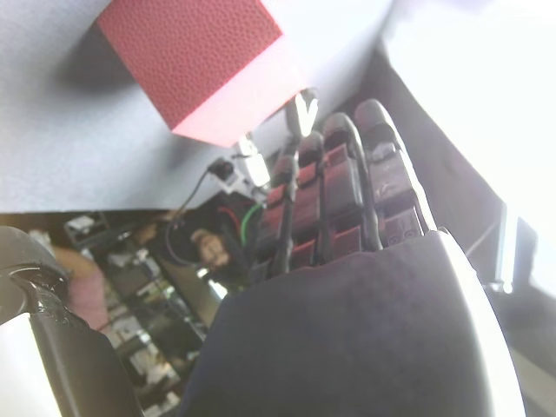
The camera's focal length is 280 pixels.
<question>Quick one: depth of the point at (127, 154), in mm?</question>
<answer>380</answer>
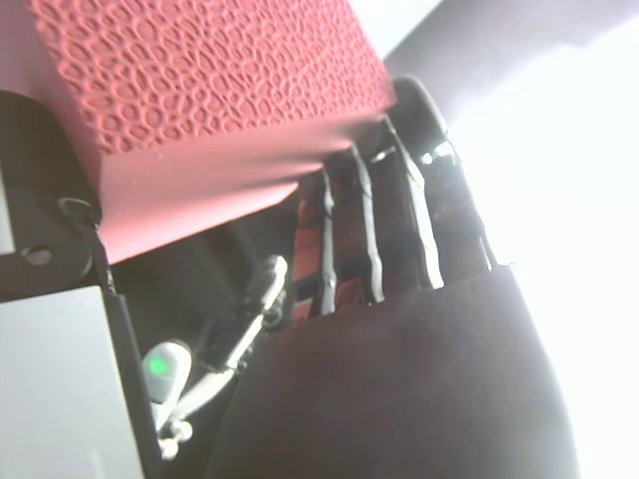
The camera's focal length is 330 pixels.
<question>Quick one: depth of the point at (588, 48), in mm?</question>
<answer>305</answer>
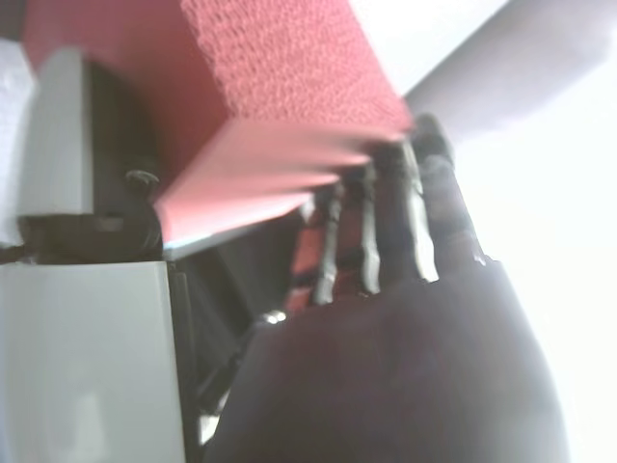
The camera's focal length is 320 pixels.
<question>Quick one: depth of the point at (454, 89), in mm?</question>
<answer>401</answer>
